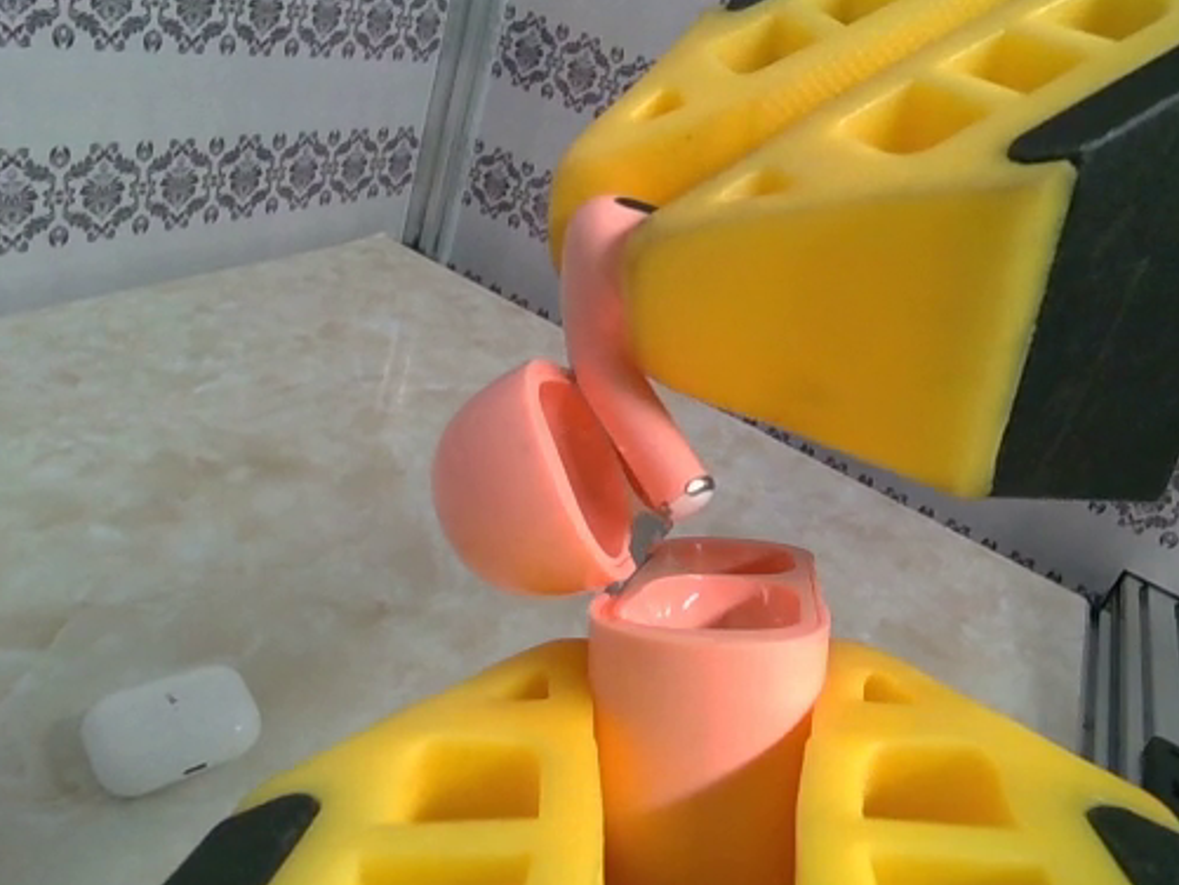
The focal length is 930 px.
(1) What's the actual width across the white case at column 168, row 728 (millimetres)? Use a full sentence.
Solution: The span of the white case at column 168, row 728 from edge to edge is 42 millimetres.
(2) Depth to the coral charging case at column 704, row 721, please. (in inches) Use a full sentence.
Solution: From the viewpoint of this photo, the coral charging case at column 704, row 721 is 2.9 inches away.
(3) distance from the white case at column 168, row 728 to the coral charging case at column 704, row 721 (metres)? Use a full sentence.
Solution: The real-world distance between the white case at column 168, row 728 and the coral charging case at column 704, row 721 is approximately 0.366 metres.
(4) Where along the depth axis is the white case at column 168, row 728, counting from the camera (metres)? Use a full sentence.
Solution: The camera is separated from the white case at column 168, row 728 by 0.355 metres.
